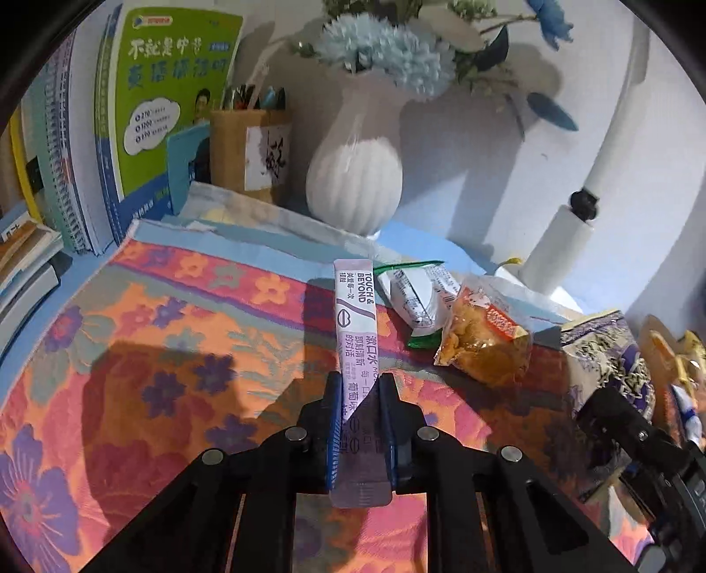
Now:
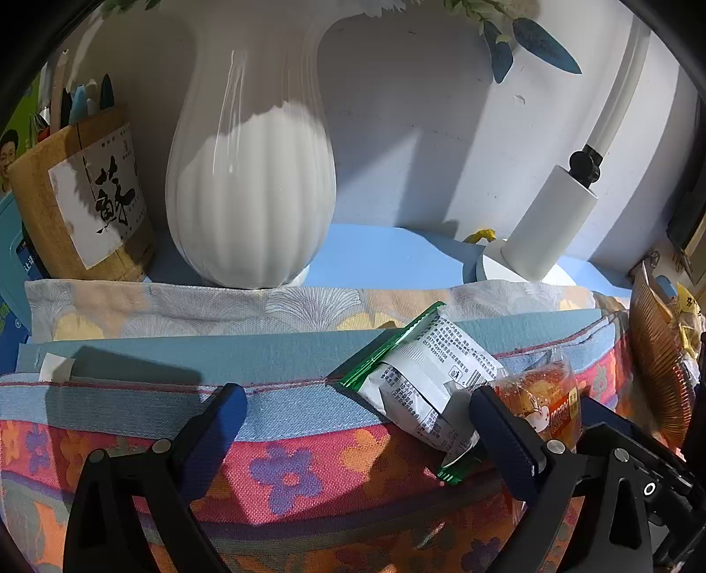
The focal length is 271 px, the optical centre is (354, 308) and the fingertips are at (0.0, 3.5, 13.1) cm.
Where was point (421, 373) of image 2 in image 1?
[416, 277]
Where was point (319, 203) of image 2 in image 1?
[387, 193]
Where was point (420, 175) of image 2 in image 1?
[467, 203]
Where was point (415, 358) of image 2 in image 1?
[416, 271]
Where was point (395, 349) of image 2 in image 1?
[406, 266]
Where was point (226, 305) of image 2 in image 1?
[322, 233]
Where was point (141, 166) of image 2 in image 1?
[293, 150]
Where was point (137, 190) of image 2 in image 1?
[287, 162]
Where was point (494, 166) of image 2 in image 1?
[523, 206]
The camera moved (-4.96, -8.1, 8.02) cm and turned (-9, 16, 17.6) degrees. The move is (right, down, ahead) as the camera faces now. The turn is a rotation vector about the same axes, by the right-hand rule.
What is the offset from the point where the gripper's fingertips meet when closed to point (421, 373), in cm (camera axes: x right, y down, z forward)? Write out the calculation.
In image 1: (416, 277)
Lens distortion: small
With the camera's turn undone = (416, 277) rotated by (9, -16, -17.6) degrees = (322, 228)
Disparity in y = 228 − 373 = -145 px
Pixels from centre = 228 − 308 = -80 px
Depth = (focal length × move down − pixels from centre × move ahead) / disparity = (271 × (-8.1) − (-80) × 8.02) / (-145) = (-2195.1 − (-641.6)) / (-145) = -1553.5 / (-145) = 10.7 cm
Right of the camera ≈ 2.8 cm
Down from the camera ≈ 2.7 cm
Offset = (right, down, depth) − fingertips = (2.8, 2.7, 10.7) − (0.0, 3.5, 13.1) = (2.8, -0.8, -2.4) cm
Between the fingers? maybe
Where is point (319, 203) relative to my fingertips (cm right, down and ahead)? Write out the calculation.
In image 1: (387, 193)
Lens distortion: too large to triangulate
Depth by eye ≈ 11.4 cm
Right of the camera ≈ -1.6 cm
Down from the camera ≈ -4.7 cm
Offset = (right, down, depth) − fingertips = (-1.6, -4.7, 11.4) − (0.0, 3.5, 13.1) = (-1.6, -8.2, -1.7) cm
Between the fingers? no
